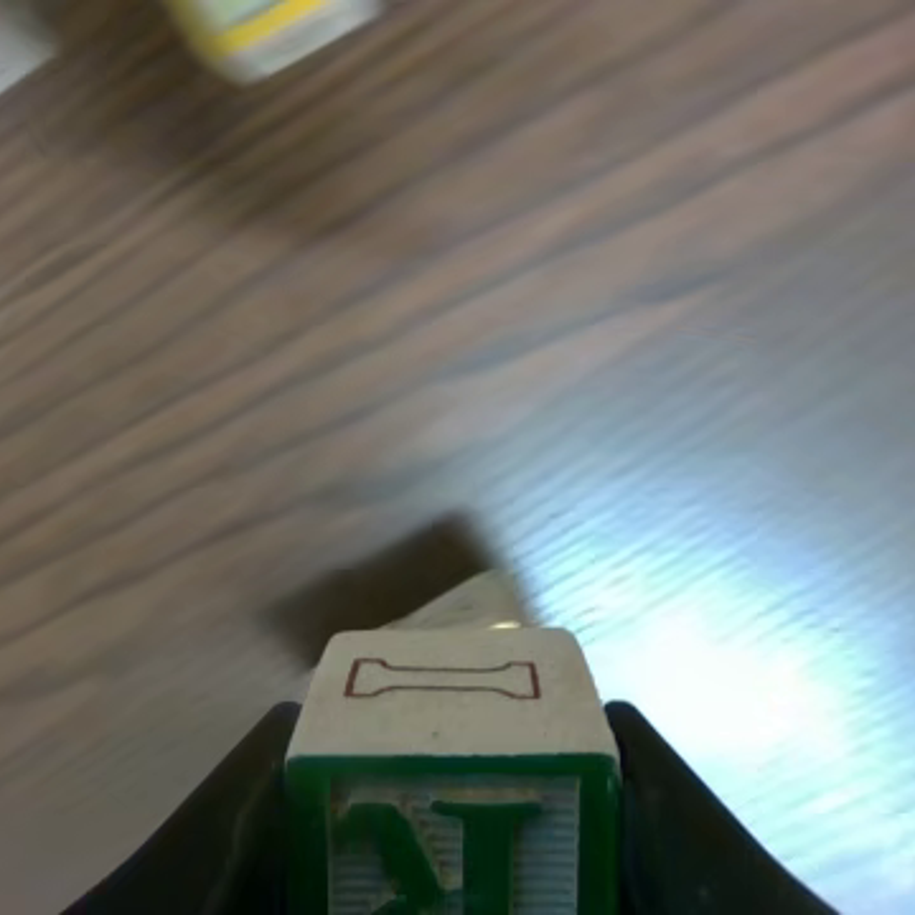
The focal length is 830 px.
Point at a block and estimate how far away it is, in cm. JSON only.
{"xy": [451, 758], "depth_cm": 7.2}
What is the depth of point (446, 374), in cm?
20.0
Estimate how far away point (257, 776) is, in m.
0.076
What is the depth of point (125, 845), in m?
0.241
